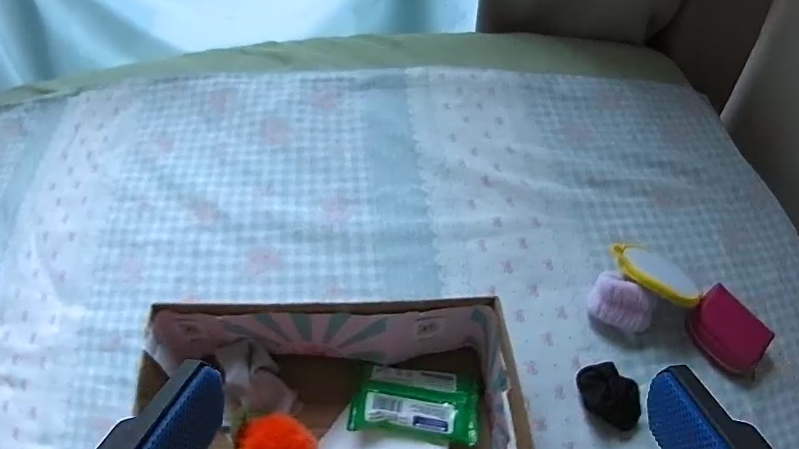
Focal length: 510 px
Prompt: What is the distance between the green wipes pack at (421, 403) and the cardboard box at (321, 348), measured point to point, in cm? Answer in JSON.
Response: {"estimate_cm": 10.9}

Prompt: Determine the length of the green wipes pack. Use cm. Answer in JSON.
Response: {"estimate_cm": 11.5}

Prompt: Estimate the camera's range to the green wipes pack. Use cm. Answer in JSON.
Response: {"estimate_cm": 44.3}

